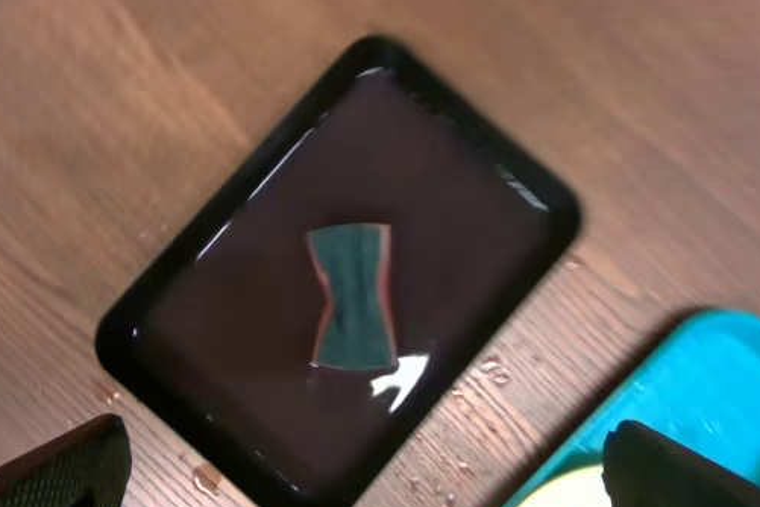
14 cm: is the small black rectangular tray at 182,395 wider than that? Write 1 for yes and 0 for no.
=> 1
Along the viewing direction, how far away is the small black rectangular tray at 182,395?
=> about 32.4 cm
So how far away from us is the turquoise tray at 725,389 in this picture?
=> about 33.8 cm
